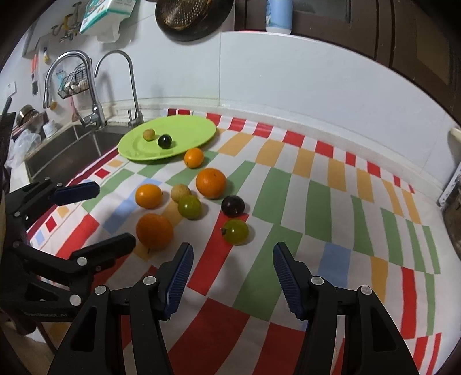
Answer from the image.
Determine the physical width of the small orange fruit at pixel (x=210, y=181). Tell me briefly. -> About 0.040m across.
Let's figure out how wide the green fruit at pixel (x=236, y=231) is. Tell me briefly. -> About 0.027m, judging by the image.
The faucet at pixel (x=138, y=120) and the small orange fruit at pixel (x=210, y=181): which is further from the camera? Tell me briefly. -> the faucet
I'd like the distance from the camera to the green fruit at pixel (x=236, y=231). Answer in a sentence. -> Its depth is about 0.175m.
